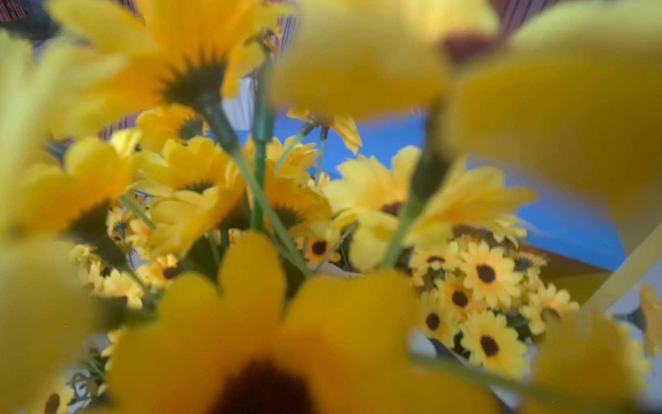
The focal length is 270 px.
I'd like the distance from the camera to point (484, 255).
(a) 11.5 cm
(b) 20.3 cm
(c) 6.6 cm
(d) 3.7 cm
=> (b)
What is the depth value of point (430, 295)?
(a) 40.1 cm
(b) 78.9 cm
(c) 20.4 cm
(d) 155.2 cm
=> (c)
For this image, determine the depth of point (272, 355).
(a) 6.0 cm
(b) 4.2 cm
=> (a)
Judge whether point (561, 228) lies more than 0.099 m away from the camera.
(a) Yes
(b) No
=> (a)
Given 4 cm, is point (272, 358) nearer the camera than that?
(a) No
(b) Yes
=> (a)
